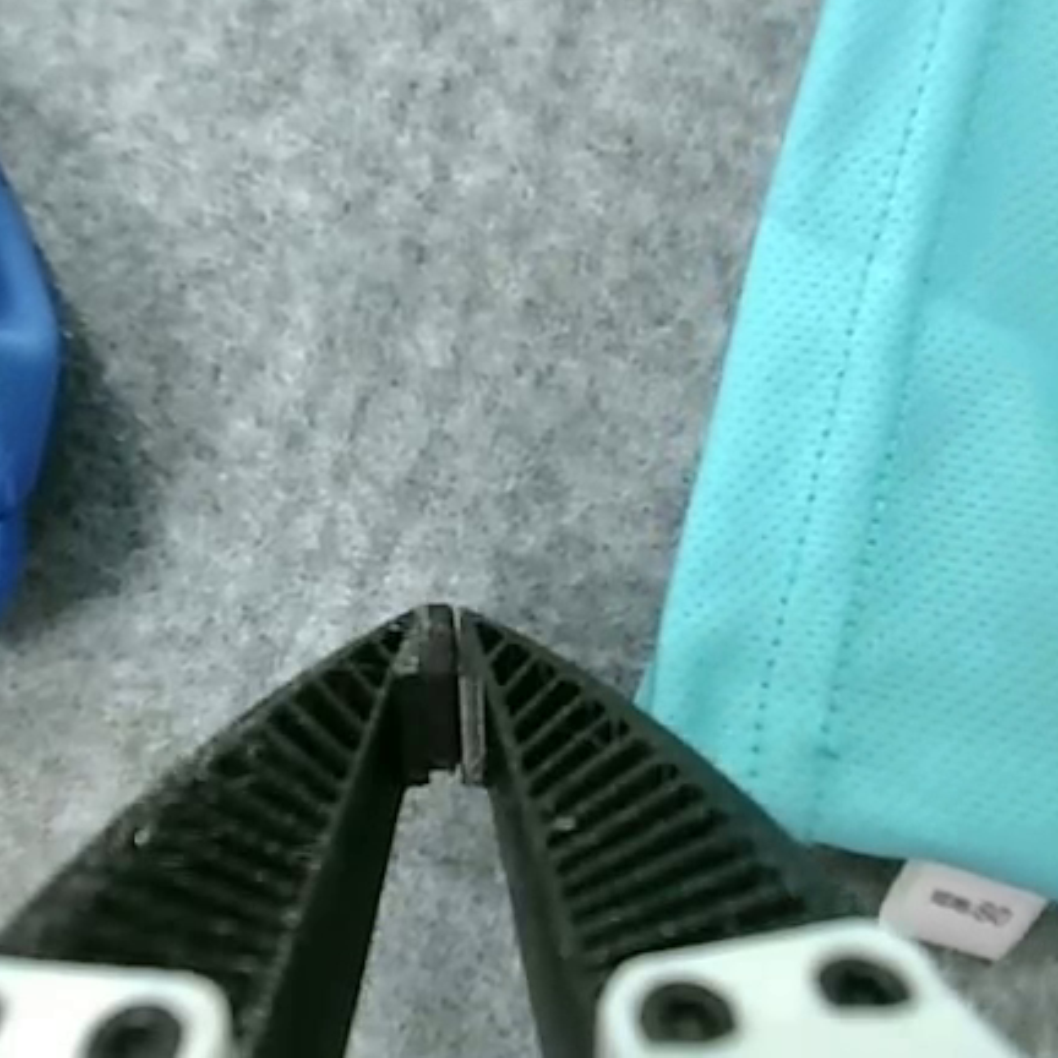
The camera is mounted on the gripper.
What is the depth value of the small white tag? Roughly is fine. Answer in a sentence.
The small white tag lies at roughly 13 centimeters from the camera.

